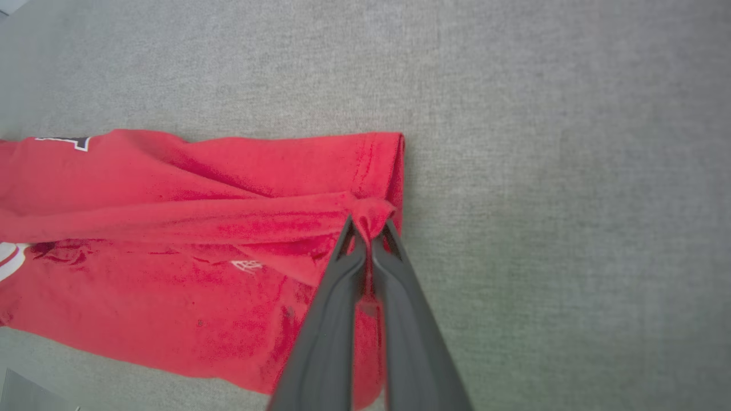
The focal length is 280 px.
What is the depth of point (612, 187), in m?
0.114
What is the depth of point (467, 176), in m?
0.130
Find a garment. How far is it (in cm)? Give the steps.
Position in the image: (171, 233)
Edges: (198, 376), (201, 142)
Span in pixels = √((201 − 198)² + (376 − 142)²) = 234 px
Real span ≈ 13.8 cm
Distance = focal length × real span / span in pixels = 280 × 13.8 / 234 = 16.5 cm
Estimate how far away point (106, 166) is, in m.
0.180
